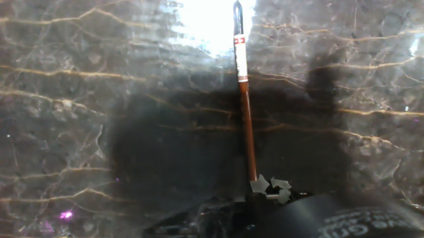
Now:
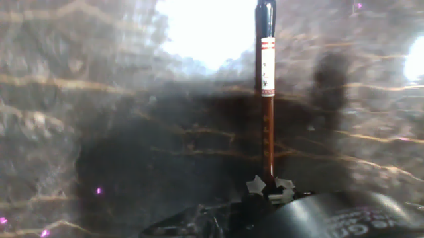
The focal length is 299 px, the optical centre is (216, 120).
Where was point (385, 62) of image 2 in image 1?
[360, 44]
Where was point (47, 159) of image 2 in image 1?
[75, 138]
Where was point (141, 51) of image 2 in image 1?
[148, 44]
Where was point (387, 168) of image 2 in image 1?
[369, 137]
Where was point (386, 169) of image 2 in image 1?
[368, 139]
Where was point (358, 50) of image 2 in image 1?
[335, 34]
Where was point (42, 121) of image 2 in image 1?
[69, 105]
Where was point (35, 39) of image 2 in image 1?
[62, 38]
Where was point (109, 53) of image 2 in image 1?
[122, 48]
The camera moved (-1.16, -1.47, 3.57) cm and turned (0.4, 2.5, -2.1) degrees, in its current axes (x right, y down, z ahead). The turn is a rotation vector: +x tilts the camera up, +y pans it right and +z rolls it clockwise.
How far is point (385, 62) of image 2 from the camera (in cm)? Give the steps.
In image 1: (360, 44)
Lens distortion: small
With the camera's turn undone = (360, 44) rotated by (-0.4, -2.5, 2.1) degrees = (347, 53)
Disparity in x = 347 − 385 = -38 px
Pixels from centre = 347 − 216 = 131 px
Depth = (focal length × move right − pixels from centre × move ahead) / disparity = (299 × (-1.16) − 131 × 3.57) / (-38) = (-346.84 − 467.67) / (-38) = -814.51 / (-38) = 21.4 cm
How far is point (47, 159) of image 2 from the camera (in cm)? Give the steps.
In image 1: (75, 138)
Lens distortion: small
With the camera's turn undone = (75, 138) rotated by (-0.4, -2.5, 2.1) degrees = (58, 135)
Disparity in y = 135 − 159 = -24 px
Pixels from centre = 135 − 120 = 15 px
Depth = (focal length × move down − pixels from centre × move ahead) / disparity = (299 × (-1.47) − 15 × 3.57) / (-24) = (-439.53 − 53.55) / (-24) = -493.08 / (-24) = 20.5 cm
